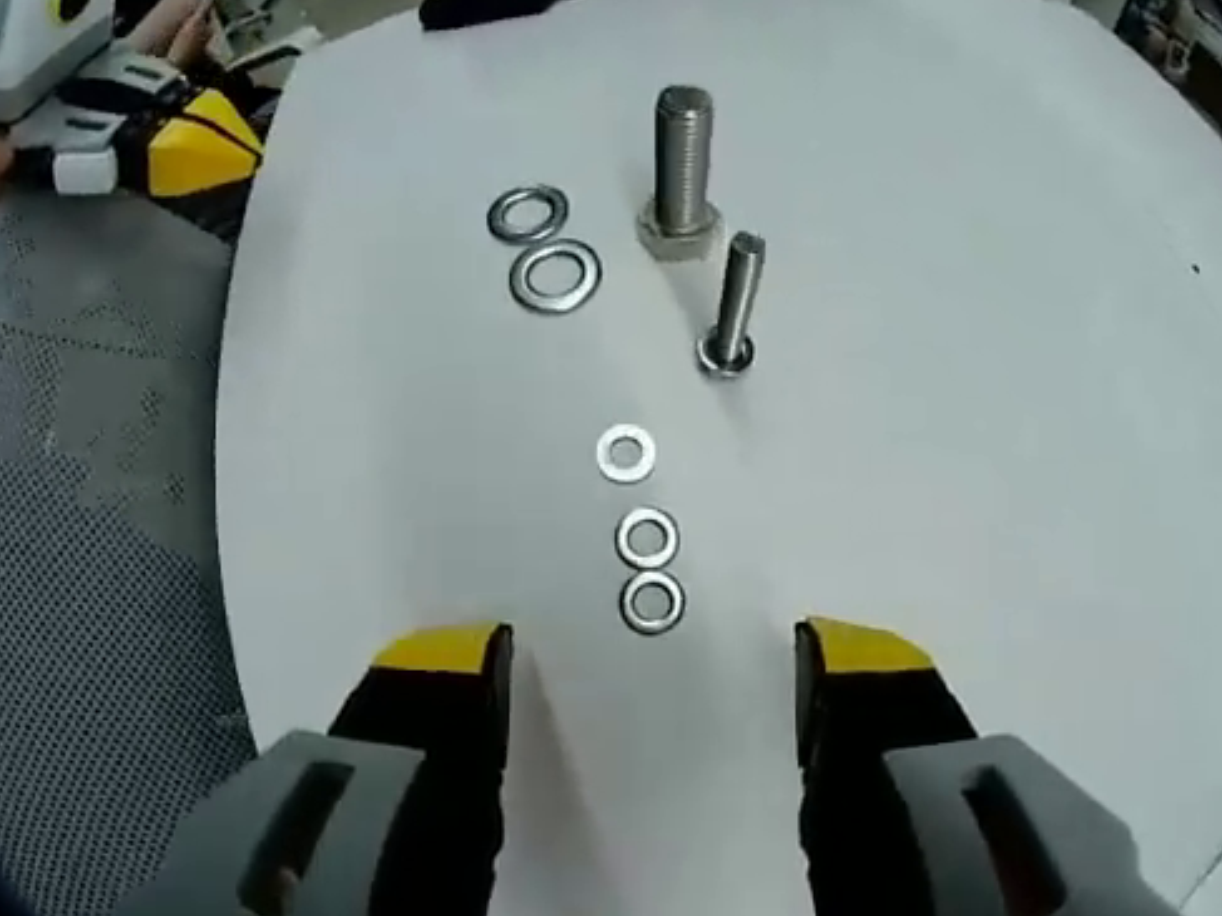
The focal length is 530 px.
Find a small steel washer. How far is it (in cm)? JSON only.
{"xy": [555, 304], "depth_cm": 19.5}
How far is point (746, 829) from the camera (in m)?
0.115
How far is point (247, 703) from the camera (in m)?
0.128
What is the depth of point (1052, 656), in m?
0.128
